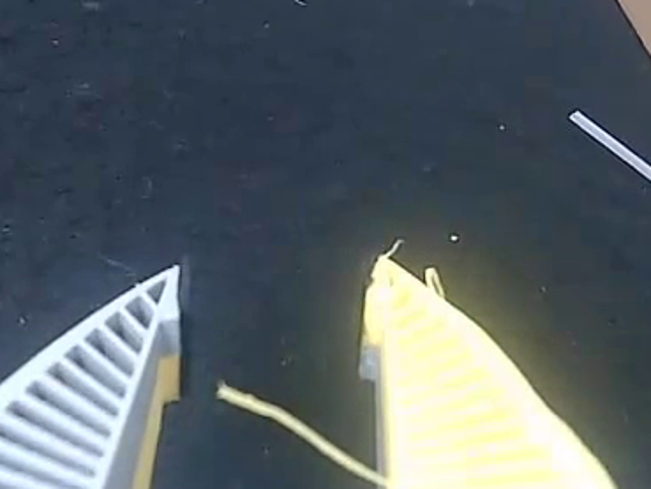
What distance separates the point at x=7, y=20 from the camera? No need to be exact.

In this image, the depth of the point at x=7, y=20 is roughly 24 cm.

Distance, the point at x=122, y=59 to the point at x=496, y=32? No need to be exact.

The distance separating the point at x=122, y=59 and the point at x=496, y=32 is roughly 13 cm.

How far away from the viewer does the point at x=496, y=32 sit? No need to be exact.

The distance from the camera to the point at x=496, y=32 comes out to 28 cm.

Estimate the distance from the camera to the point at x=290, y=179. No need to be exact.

The point at x=290, y=179 appears at a camera distance of 23 cm.

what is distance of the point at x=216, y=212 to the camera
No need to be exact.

The point at x=216, y=212 appears at a camera distance of 22 cm.

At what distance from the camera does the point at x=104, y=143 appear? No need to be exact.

The point at x=104, y=143 has a depth from the camera of 22 cm.

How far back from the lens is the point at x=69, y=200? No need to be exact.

The point at x=69, y=200 appears at a camera distance of 21 cm.

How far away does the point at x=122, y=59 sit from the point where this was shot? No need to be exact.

From where the picture was taken, the point at x=122, y=59 is about 24 cm away.

